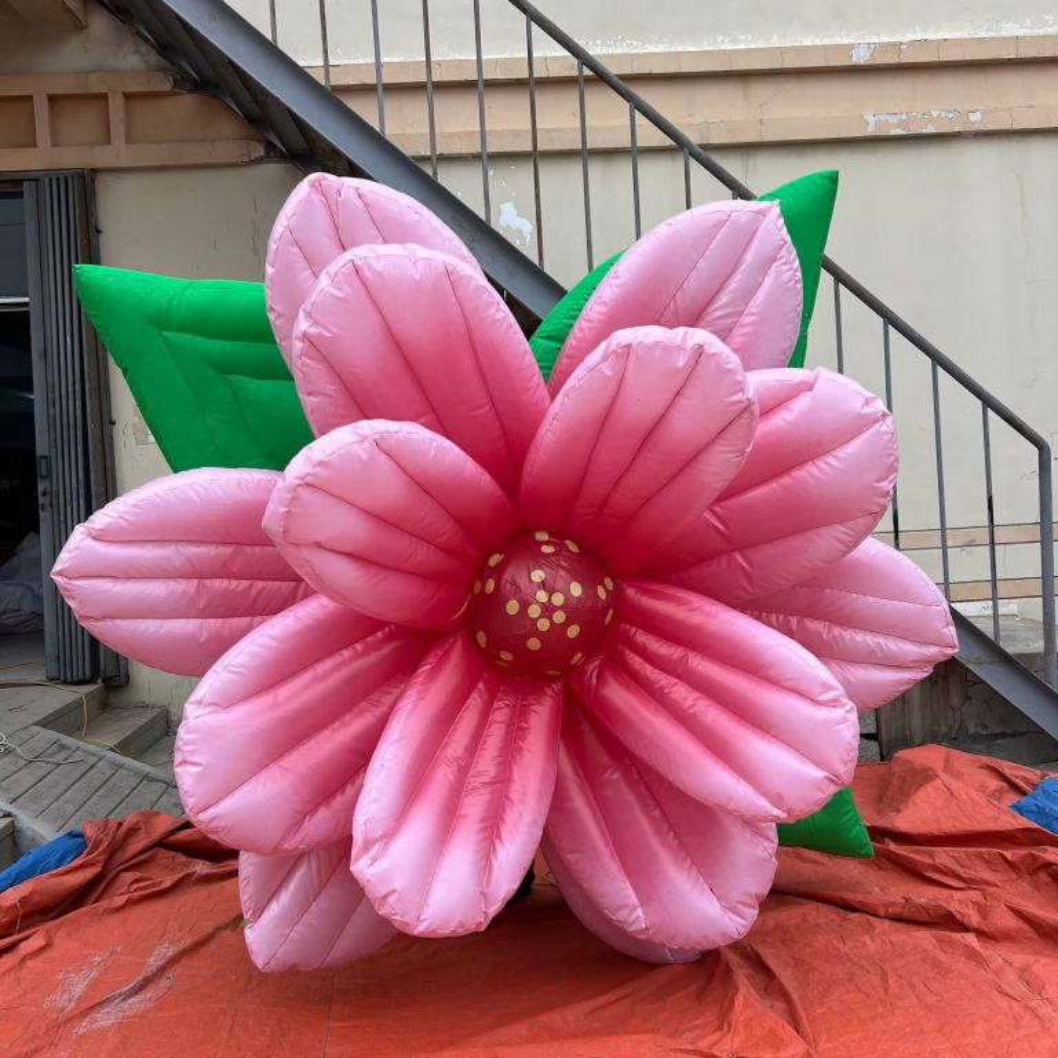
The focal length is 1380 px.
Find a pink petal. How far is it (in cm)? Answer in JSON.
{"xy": [455, 792], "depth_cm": 339.9}
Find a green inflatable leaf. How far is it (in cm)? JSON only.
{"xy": [802, 233], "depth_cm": 391.6}
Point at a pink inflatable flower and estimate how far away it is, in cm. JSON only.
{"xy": [524, 588], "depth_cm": 349.2}
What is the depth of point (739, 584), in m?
3.622
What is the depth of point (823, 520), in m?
3.486
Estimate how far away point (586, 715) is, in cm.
374.3
